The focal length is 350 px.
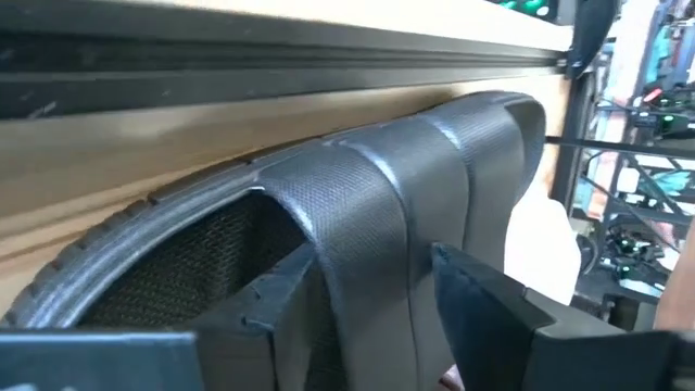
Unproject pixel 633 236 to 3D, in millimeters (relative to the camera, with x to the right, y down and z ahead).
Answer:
(1160, 155, 1423)

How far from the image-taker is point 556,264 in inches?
12.79

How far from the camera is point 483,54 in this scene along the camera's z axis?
21.3 cm

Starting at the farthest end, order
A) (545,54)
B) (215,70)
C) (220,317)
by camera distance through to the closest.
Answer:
1. (545,54)
2. (215,70)
3. (220,317)

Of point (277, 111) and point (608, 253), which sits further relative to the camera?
point (608, 253)

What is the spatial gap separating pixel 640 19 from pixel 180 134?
153.4cm

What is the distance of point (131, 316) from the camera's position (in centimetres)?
8.1

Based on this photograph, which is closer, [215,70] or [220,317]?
[220,317]

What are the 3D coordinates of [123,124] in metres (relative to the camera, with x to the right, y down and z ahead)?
(-0.052, -0.017, 0.081)

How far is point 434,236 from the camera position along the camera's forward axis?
12.0 cm

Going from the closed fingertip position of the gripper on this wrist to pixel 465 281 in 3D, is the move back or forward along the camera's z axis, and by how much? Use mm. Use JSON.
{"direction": "back", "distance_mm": 28}

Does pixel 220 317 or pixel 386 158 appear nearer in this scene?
pixel 220 317

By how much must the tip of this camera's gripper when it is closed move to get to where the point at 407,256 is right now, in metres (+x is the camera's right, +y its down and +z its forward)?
(0.008, -0.001, 0.001)

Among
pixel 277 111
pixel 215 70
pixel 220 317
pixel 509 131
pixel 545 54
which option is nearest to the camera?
pixel 220 317

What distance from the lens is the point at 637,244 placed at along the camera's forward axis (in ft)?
4.669

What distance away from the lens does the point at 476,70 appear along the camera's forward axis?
0.691ft

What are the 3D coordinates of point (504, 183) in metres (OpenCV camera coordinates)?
(0.068, -0.007, 0.154)

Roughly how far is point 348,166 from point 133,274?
2.36 inches

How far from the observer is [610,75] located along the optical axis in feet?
3.962

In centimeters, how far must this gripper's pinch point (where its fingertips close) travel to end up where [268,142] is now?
5.2

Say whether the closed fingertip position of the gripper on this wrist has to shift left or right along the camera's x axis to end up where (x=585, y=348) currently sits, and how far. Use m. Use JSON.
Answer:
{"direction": "right", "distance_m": 0.022}

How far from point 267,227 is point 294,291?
0.031 m

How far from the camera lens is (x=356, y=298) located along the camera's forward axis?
98mm

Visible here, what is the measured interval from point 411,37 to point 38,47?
0.423 feet

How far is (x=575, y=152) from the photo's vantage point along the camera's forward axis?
0.461 m

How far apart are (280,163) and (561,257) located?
0.326 meters

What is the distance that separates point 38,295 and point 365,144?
0.087m
